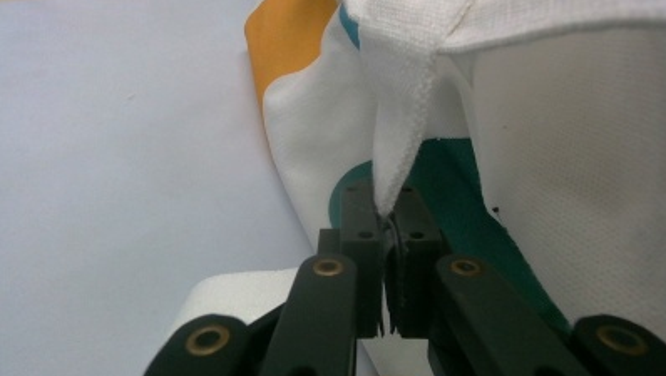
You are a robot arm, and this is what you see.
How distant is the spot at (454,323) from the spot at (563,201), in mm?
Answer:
about 46 mm
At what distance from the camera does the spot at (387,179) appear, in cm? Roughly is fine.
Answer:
about 10 cm
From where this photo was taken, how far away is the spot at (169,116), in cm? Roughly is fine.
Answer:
about 19 cm
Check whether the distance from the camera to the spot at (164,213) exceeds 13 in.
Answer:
no
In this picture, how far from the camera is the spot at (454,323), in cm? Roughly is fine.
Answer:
about 6 cm
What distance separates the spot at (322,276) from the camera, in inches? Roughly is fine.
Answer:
about 3 in
